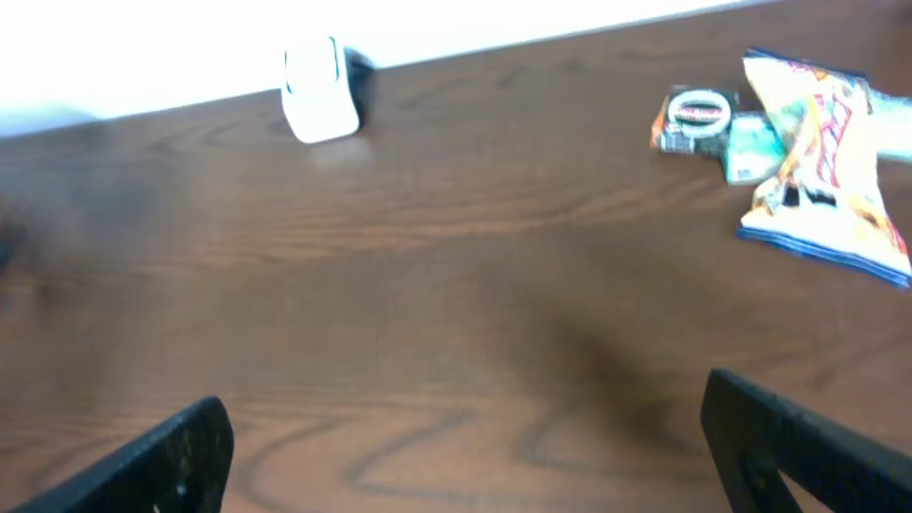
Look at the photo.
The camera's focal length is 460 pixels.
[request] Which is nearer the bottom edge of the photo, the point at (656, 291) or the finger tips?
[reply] The finger tips are closer to the bottom edge than the point at (656, 291).
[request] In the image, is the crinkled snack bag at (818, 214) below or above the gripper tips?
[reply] In the image, the crinkled snack bag at (818, 214) is above the gripper tips.
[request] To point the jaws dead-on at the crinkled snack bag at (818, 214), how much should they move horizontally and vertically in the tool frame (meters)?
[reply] The in-plane displacement from the gripper axis to the crinkled snack bag at (818, 214) amounts to 0.29 meters to the right and 0.05 meters down.
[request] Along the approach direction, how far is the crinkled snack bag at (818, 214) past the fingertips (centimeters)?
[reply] Counting only the direction the gripper points, the crinkled snack bag at (818, 214) is ahead of the jaw tips by 28 centimeters.
